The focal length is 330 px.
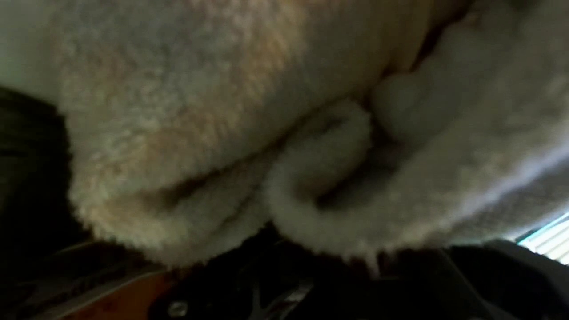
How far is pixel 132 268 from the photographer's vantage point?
14.1 cm

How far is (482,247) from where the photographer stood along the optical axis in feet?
0.348

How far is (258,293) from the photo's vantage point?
0.340ft

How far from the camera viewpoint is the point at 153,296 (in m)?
0.136

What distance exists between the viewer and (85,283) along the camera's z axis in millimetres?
129

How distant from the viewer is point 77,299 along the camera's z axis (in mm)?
124

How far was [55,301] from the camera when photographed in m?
0.121

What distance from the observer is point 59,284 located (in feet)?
0.410

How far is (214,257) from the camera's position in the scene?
0.104 metres
